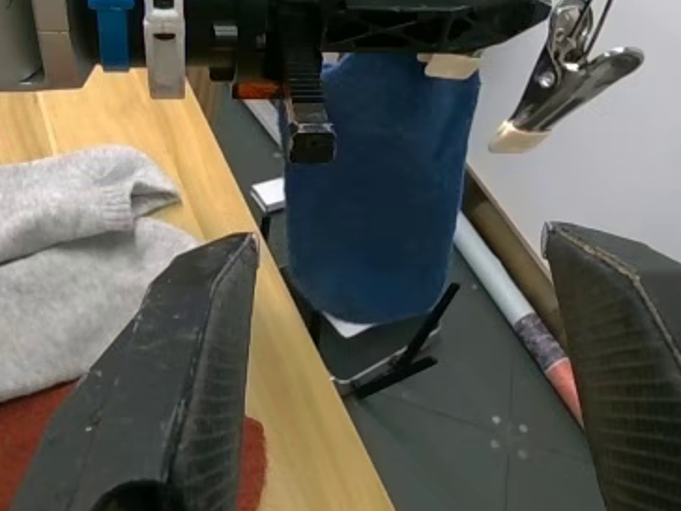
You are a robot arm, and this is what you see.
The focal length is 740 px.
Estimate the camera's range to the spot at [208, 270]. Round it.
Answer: around 3 inches
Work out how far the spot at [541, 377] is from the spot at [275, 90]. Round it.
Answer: around 43 inches
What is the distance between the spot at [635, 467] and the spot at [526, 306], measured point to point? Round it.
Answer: around 47 inches
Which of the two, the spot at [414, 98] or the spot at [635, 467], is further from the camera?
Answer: the spot at [414, 98]
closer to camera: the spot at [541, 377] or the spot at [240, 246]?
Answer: the spot at [240, 246]
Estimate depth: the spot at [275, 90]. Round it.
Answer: around 9 inches
